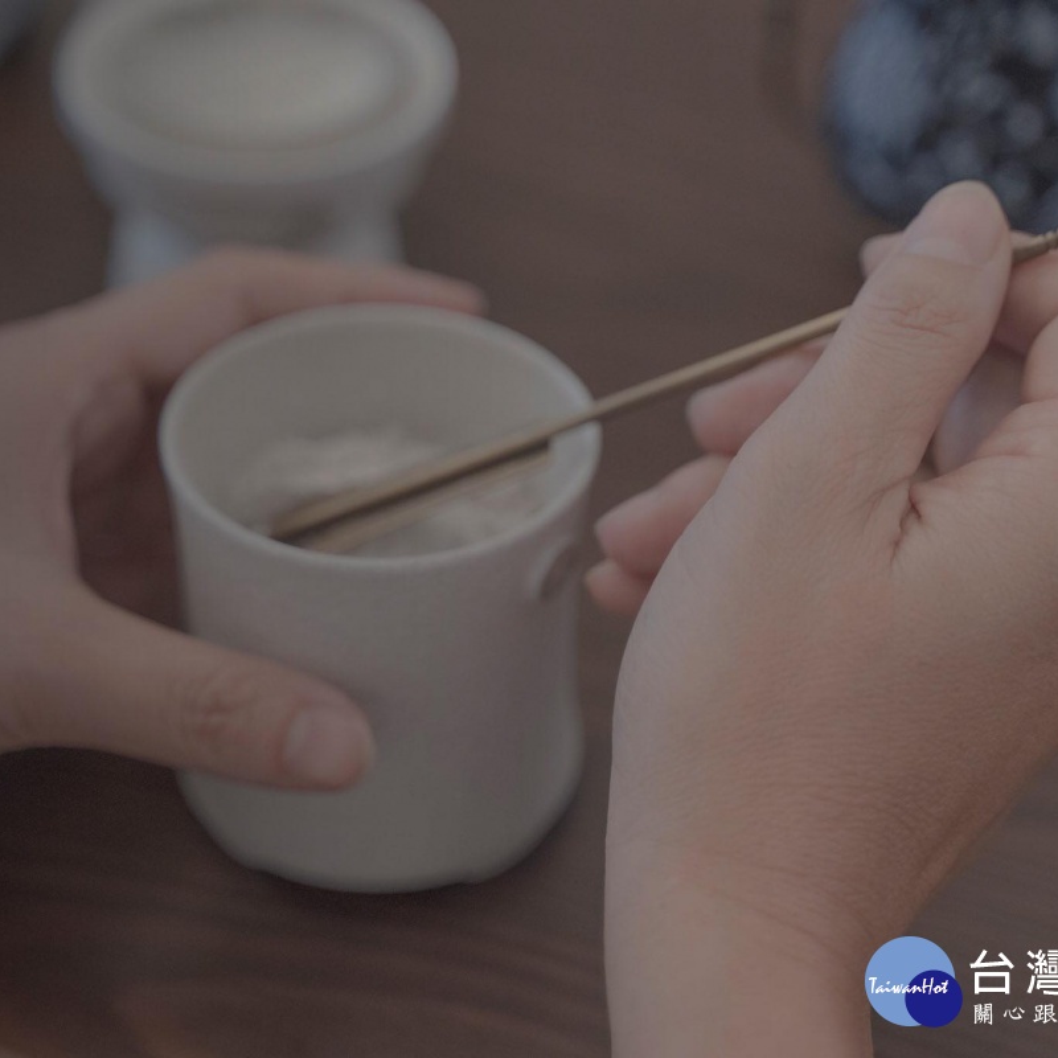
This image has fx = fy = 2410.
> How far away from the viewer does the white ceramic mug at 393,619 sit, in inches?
14.9 in
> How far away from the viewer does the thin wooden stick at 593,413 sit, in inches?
15.7 in
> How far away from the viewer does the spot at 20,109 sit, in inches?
23.3 in
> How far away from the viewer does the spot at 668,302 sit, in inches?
21.0 in
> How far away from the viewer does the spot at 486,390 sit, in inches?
16.8 in
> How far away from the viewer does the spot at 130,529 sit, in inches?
19.0 in
